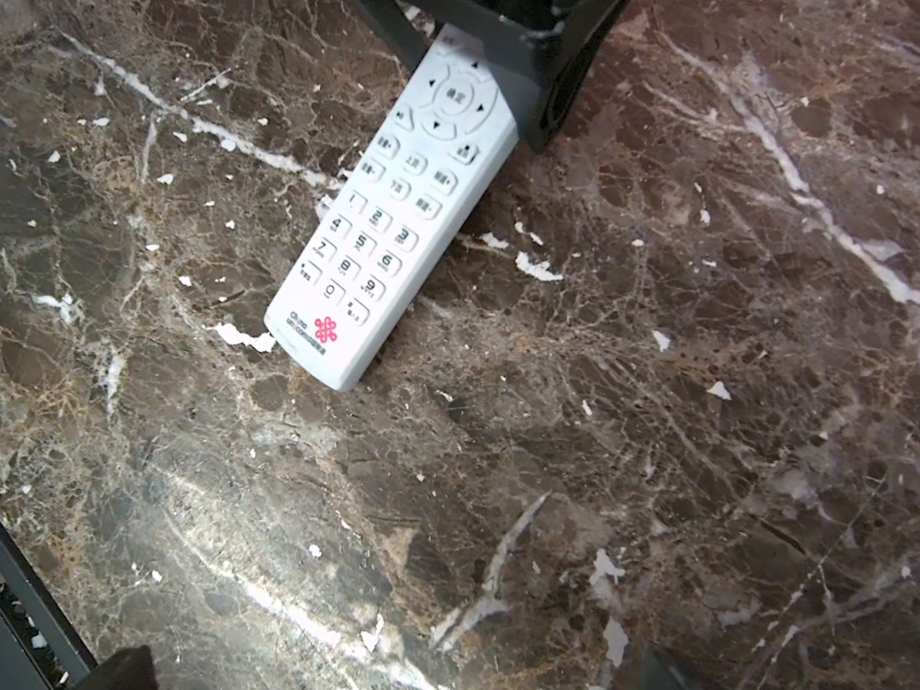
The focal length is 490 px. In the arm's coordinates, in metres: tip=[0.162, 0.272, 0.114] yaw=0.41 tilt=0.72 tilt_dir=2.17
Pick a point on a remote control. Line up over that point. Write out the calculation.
Remote control: pixel (438, 151)
Where the gripper would land: (428, 597)
Error right in the picture ~ 0.011 m
Error up in the picture ~ 0.151 m
Picture right, in the arm's axes = (cos(yaw), sin(yaw)) = (cos(0.41), sin(0.41)) = (0.917, 0.399)
Picture up, in the arm's axes = (-sin(yaw), cos(yaw)) = (-0.399, 0.917)
Move = error right * picture right + error up * picture up = 0.011 * (0.917, 0.399) + 0.151 * (-0.399, 0.917) = (-0.050, 0.143) m
Goal = tip + move = (0.162, 0.272) + (-0.050, 0.143) = (0.112, 0.415) m
Distance to move = sqrt((-0.050)**2 + 0.143**2) = 0.151 m
Lined up already (within 0.02 m)? 0.151 >= 0.02, so no
